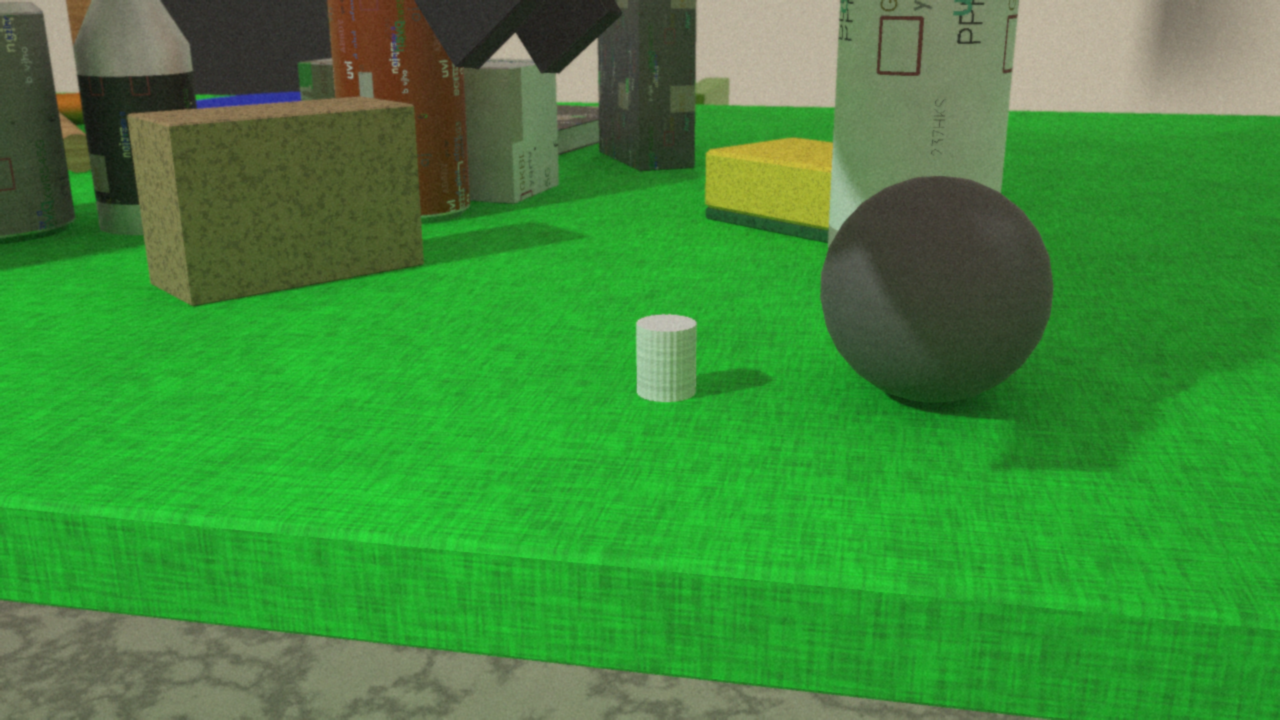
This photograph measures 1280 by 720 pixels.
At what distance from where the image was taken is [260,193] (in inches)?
18.07

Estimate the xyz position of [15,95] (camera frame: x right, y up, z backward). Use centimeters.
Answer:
(-29.2, 12.4, -54.5)

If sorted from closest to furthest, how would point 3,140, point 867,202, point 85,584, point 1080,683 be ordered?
point 1080,683 → point 85,584 → point 867,202 → point 3,140

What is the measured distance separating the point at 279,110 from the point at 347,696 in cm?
129.9

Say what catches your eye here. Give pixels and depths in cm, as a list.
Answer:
- box (276,195): 46.4 cm

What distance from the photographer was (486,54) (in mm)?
221

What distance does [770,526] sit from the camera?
272mm

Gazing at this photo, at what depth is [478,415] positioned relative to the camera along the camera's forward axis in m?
0.341

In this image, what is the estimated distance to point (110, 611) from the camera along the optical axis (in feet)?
0.958

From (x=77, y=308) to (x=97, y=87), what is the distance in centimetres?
15.8

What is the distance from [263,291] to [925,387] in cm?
27.4

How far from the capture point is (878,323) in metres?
0.322

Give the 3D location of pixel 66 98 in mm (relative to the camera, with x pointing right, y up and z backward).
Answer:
(-485, 221, -985)

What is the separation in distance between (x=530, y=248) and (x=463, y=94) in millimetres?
111

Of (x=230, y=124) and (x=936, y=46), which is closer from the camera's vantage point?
(x=936, y=46)

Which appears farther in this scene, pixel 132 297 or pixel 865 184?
pixel 132 297

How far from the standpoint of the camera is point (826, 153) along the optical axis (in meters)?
0.588

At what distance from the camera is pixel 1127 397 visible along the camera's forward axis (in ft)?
1.161
